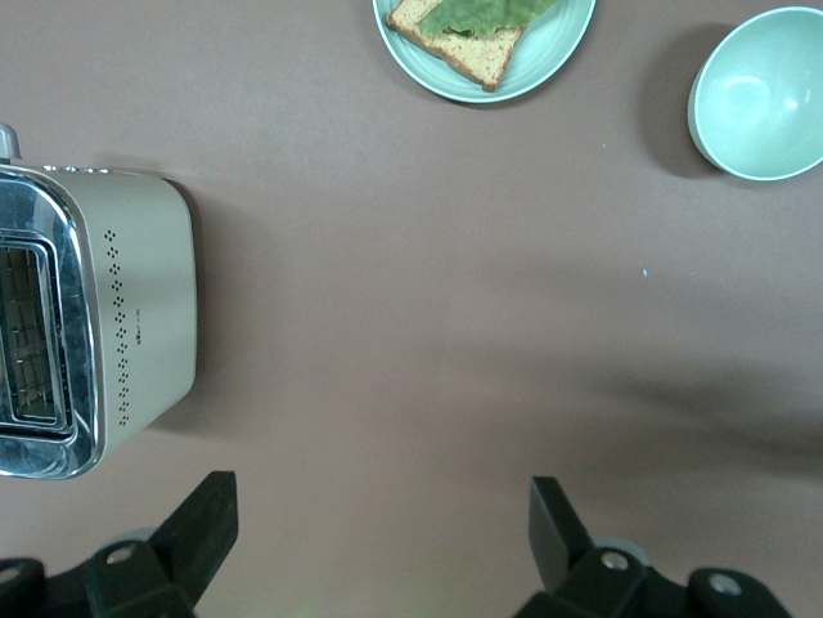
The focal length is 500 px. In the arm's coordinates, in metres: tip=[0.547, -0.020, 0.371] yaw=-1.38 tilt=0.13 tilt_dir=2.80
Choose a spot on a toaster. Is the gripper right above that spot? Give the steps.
Toaster: at (89, 337)
Spot straight below the gripper: (429, 301)
Offset right in the picture ≈ -0.250 m
Offset up in the picture ≈ 0.006 m, ignoring height (the point only appears below the landing spot because of the viewpoint)
Picture right, in the arm's axes = (cos(yaw), sin(yaw)) = (cos(-1.38), sin(-1.38)) = (0.190, -0.982)
Picture up, in the arm's axes = (-sin(yaw), cos(yaw)) = (0.982, 0.190)
Move = offset right · picture right + offset up · picture up = -0.250 · (0.190, -0.982) + 0.006 · (0.982, 0.190) = (-0.042, 0.247) m
Target = tip + move = (0.547, -0.020) + (-0.042, 0.247) = (0.505, 0.227) m
Length of the move = √((-0.042)² + 0.247²) = 0.251 m
Lined up (within 0.02 m)? 0.251 ≥ 0.02, so no
